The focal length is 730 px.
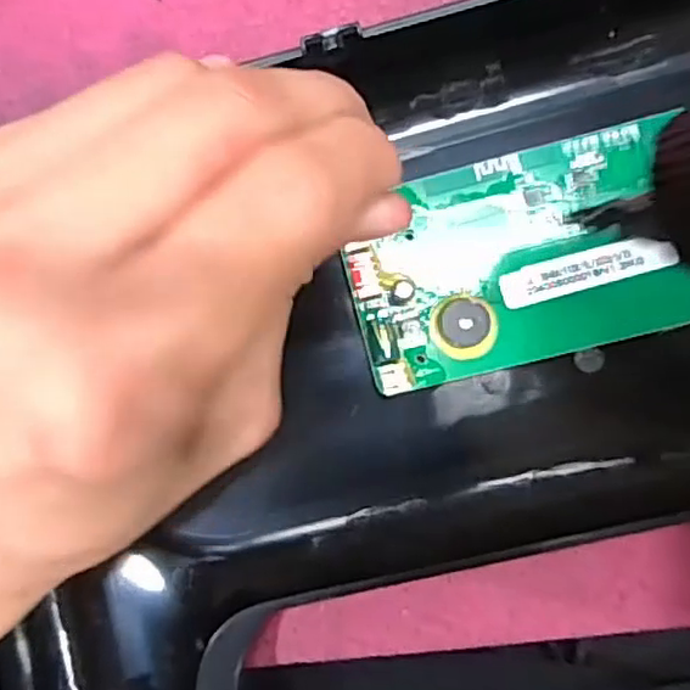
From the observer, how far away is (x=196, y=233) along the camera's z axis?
0.101 meters

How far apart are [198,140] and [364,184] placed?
28 mm

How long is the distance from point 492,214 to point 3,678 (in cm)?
18.5

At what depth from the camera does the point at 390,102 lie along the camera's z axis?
0.224m

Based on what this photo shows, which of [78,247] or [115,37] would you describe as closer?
[78,247]

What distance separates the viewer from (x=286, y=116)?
0.115 m

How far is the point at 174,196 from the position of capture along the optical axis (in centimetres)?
10.2

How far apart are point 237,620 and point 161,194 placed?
0.145 m

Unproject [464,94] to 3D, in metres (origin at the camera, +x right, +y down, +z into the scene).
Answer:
(0.034, -0.077, 0.226)

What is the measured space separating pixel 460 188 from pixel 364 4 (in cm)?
6.9

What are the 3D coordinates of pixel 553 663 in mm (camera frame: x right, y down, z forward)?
(101, 161, 404)

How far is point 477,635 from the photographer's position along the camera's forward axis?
22.6 centimetres

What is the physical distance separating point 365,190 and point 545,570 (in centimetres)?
14.9

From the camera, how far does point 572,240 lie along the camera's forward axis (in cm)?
22.1

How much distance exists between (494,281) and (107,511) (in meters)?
0.141

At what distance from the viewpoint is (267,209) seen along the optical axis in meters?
0.105

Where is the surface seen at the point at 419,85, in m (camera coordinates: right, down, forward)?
(0.021, -0.080, 0.225)

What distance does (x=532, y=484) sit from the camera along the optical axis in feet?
0.737

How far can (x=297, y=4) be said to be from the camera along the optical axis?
23.1cm

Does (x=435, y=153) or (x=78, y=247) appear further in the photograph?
(x=435, y=153)
